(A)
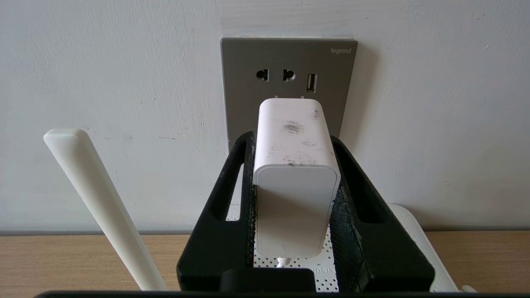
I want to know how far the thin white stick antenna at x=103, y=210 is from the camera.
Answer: roughly 116 millimeters
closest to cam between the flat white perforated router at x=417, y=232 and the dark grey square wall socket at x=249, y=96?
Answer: the dark grey square wall socket
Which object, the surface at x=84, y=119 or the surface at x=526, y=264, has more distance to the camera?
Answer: the surface at x=526, y=264
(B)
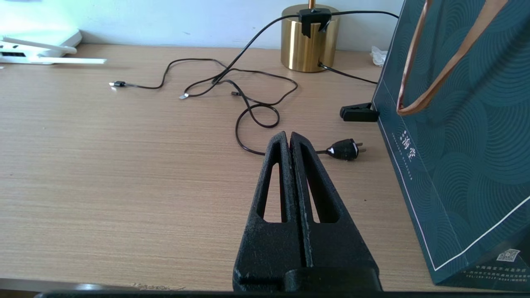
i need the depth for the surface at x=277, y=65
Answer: roughly 575 millimeters
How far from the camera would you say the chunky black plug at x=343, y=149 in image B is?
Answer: roughly 370 millimeters
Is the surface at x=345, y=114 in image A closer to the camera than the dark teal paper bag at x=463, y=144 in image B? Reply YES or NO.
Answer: YES
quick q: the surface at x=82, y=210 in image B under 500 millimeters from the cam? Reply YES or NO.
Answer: YES
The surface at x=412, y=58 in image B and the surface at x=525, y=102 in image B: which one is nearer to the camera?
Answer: the surface at x=525, y=102 in image B
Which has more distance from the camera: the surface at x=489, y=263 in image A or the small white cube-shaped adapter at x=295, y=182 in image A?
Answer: the surface at x=489, y=263 in image A
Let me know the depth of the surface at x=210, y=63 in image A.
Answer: roughly 176 millimeters
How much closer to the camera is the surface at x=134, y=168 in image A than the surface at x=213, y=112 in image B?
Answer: 233 millimeters
